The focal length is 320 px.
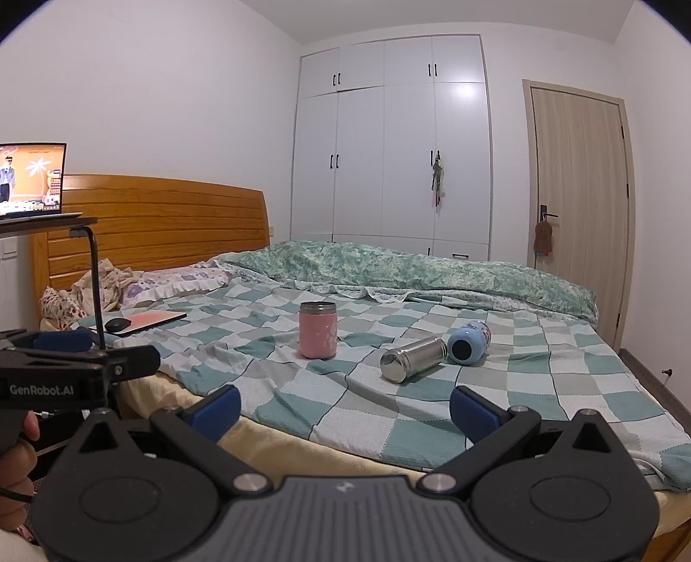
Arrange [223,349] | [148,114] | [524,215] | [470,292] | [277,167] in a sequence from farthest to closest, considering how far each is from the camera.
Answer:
[277,167]
[524,215]
[148,114]
[470,292]
[223,349]

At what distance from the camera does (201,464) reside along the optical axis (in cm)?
6.0

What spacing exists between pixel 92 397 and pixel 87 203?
5.064 feet

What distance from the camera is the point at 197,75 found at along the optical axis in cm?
154.3

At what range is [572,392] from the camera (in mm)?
481

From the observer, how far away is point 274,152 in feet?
8.082

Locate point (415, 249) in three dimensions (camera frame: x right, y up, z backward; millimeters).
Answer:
(507, 474, -2425)

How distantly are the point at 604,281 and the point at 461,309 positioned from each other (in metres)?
1.689

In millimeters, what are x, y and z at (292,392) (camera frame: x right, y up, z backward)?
(-94, -133, -507)

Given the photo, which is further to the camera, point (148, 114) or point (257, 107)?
point (257, 107)

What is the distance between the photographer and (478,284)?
1175 mm

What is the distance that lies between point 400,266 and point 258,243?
1.343 m

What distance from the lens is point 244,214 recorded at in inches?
85.20

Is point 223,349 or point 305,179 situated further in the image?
point 305,179

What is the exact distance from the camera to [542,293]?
109.4 cm

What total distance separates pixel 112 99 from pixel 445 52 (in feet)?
8.028

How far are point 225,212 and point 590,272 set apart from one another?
104.09 inches

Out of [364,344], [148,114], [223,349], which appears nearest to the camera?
[223,349]

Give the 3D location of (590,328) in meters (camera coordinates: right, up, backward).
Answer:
(0.781, -0.059, -0.832)

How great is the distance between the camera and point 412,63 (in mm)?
2071

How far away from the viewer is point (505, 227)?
6.915 feet

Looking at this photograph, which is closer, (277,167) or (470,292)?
(470,292)

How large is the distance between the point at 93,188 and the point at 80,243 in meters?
0.289
